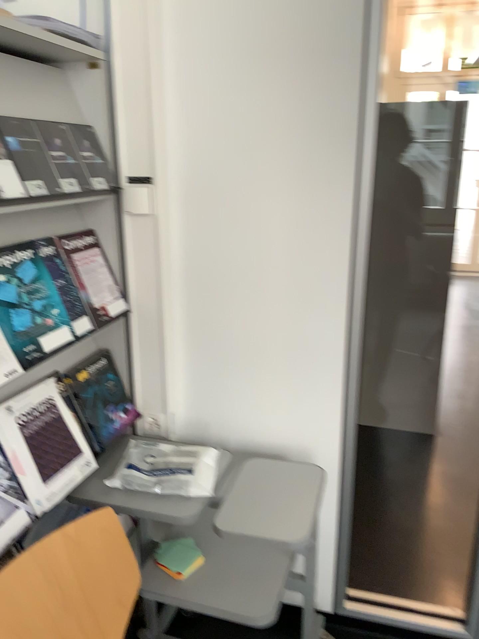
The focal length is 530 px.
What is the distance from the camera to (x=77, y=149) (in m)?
1.36

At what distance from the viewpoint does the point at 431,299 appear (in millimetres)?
3025

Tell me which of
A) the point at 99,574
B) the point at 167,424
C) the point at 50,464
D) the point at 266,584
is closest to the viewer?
the point at 99,574

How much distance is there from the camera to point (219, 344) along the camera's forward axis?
171 centimetres

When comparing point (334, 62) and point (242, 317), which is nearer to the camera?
point (334, 62)

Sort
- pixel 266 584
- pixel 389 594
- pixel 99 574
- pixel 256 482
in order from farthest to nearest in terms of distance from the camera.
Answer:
1. pixel 389 594
2. pixel 256 482
3. pixel 266 584
4. pixel 99 574

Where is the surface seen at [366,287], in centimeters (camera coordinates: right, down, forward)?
(37, -7, 154)

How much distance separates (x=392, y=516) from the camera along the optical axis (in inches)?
98.4

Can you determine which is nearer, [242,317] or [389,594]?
[242,317]

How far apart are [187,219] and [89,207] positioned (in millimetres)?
289

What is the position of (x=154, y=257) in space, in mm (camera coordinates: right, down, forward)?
(-259, -171, 1636)

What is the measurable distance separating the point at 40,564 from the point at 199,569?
51 cm

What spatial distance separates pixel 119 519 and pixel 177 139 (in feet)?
3.98

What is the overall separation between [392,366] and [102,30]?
94.7 inches

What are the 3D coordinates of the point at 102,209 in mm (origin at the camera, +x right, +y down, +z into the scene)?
(-406, -306, 1578)

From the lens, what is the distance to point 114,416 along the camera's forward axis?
1.63 m

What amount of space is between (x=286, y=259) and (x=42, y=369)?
2.44 feet

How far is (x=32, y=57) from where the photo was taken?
1.32 metres

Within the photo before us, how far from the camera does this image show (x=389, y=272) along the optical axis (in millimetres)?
3041

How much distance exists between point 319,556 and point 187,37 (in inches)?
65.3

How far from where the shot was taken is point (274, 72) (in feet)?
4.72

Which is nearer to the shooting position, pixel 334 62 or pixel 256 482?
pixel 334 62

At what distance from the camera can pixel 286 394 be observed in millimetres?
1687
